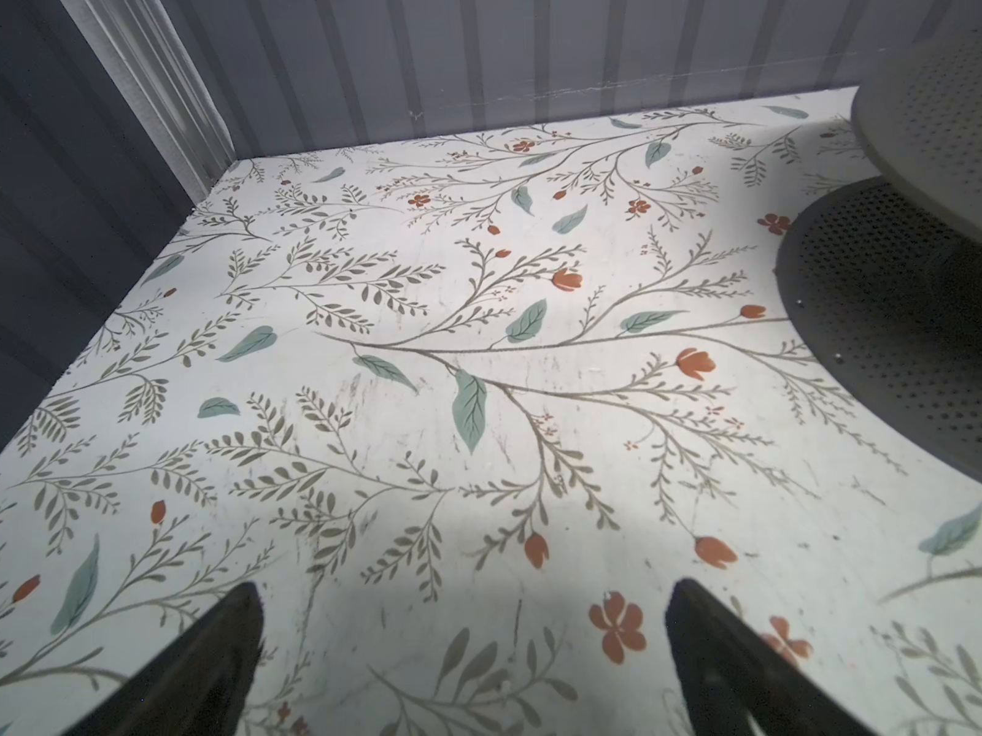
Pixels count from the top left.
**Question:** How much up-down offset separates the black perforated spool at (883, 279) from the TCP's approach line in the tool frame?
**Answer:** 1.5 inches up

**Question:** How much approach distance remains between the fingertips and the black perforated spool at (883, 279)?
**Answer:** 4.8 inches

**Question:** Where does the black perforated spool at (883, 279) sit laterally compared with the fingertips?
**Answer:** 7.6 inches to the right

